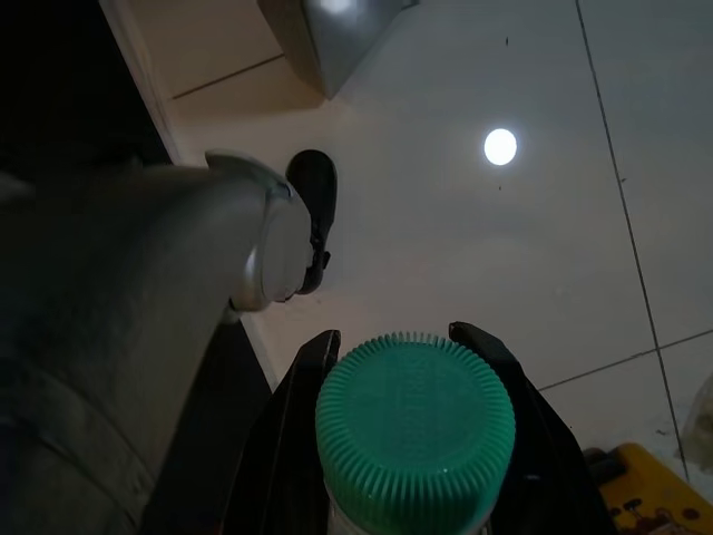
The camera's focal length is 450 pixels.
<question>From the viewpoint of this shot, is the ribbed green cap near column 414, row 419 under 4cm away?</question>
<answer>Nope.</answer>
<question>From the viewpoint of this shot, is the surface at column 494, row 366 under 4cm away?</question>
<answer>Nope.</answer>
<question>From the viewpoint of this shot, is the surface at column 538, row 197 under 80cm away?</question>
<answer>Yep.</answer>
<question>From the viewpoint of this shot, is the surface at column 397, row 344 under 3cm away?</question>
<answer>Nope.</answer>
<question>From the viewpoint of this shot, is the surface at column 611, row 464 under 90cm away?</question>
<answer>Yep.</answer>
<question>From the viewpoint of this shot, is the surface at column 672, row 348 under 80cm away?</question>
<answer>Yep.</answer>
